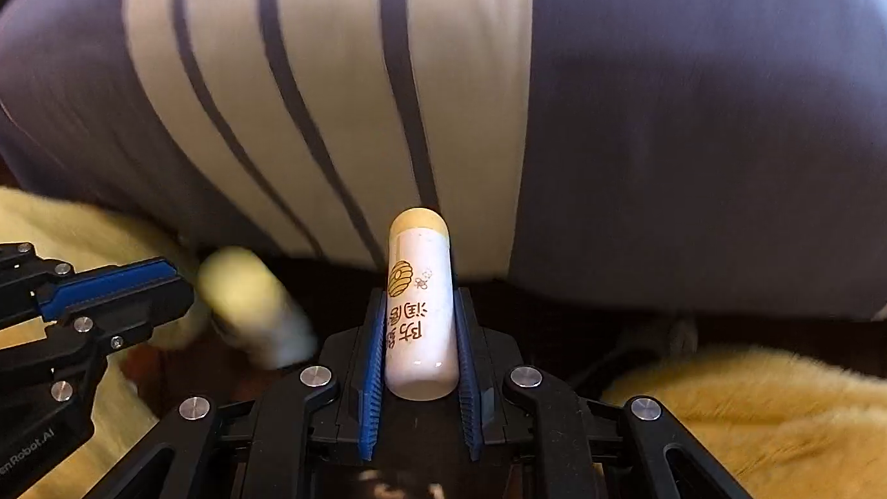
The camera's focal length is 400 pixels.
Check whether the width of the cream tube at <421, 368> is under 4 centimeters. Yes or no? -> Yes
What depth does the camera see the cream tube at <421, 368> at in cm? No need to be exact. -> 9 centimeters
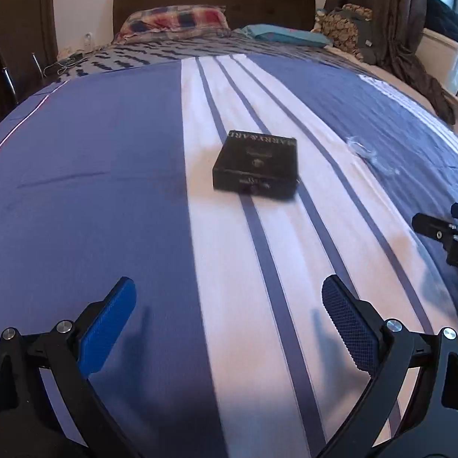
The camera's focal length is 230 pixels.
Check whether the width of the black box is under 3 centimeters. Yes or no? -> No
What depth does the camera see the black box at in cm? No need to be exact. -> 18 centimeters
